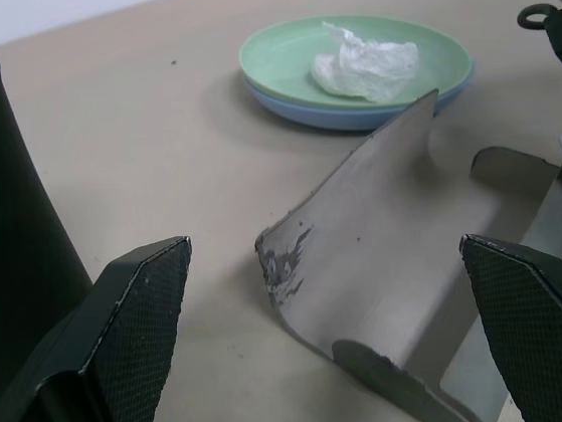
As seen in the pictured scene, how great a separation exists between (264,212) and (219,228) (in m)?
0.03

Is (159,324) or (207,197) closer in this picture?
(159,324)

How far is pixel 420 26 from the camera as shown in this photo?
0.35 metres

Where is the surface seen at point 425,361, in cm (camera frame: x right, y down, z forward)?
(5.5, 5.7, 14.7)

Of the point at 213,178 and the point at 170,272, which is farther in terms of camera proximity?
the point at 213,178

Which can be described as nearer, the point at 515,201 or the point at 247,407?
the point at 247,407

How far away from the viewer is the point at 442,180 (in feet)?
0.74

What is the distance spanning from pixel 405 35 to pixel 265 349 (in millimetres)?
319

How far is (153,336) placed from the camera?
0.08 m

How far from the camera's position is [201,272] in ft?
0.64

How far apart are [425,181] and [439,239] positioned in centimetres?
4.6

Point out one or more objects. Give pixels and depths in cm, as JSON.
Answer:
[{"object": "green plate", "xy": [271, 54], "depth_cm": 36.9}, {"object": "blue plate", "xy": [317, 116], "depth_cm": 27.4}]

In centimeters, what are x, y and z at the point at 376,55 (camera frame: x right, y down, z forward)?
(7.5, -12.2, 30.8)

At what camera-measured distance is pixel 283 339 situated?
162 millimetres

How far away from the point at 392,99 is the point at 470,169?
0.09m

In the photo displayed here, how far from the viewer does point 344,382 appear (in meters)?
0.14

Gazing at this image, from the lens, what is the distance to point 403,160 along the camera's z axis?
224 millimetres

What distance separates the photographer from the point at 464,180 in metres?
0.23
